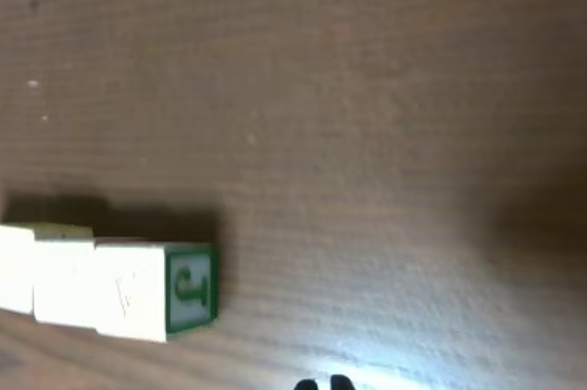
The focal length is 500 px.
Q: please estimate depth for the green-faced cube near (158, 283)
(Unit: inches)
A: 6.3 in, roughly.
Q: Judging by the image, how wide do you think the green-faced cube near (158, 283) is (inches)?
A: Around 1.6 in, I'd say.
